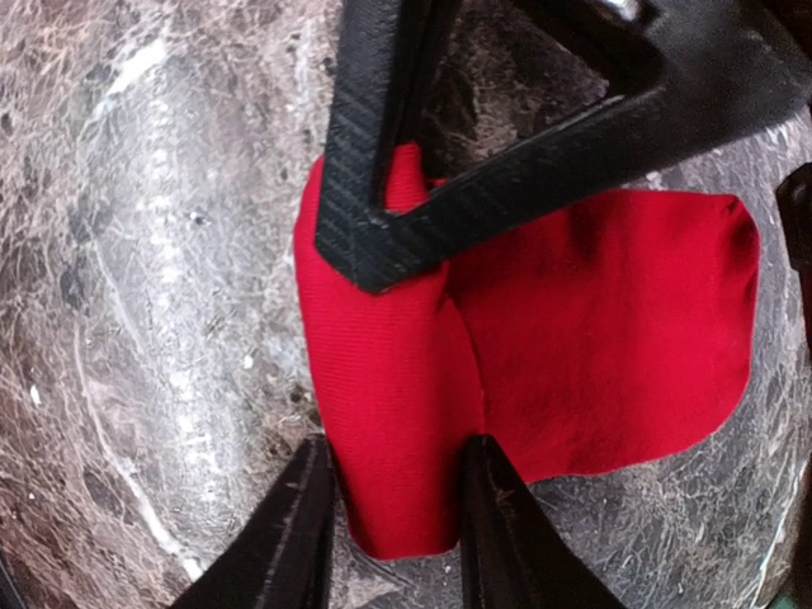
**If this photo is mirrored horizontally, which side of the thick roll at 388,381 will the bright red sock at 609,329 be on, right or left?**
left

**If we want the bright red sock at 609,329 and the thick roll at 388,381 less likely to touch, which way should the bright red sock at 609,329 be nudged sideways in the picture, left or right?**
right

